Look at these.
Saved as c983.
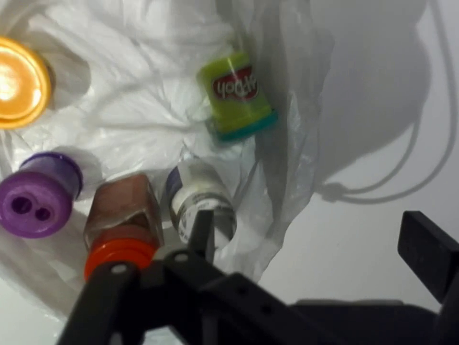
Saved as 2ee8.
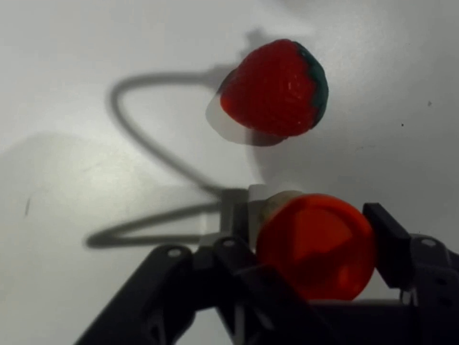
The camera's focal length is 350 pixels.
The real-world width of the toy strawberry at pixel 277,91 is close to four centimetres.
